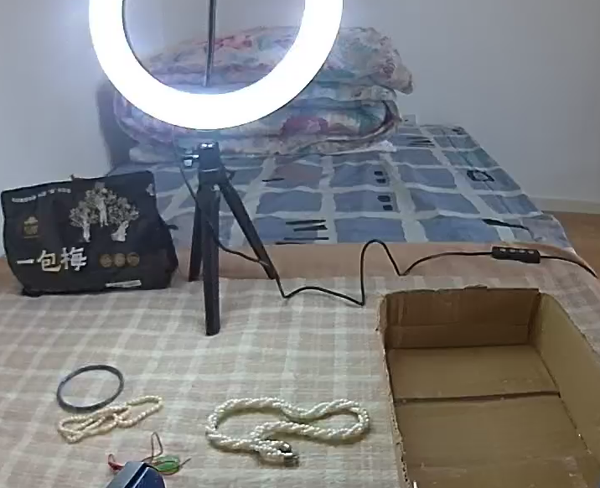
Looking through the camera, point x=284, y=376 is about 46.7 centimeters away.
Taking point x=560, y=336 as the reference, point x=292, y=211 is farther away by 51.3 centimeters.
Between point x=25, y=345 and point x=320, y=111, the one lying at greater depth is point x=320, y=111.
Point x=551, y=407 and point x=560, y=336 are 6.7 centimeters apart.
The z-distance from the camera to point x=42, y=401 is 44.4 centimeters.
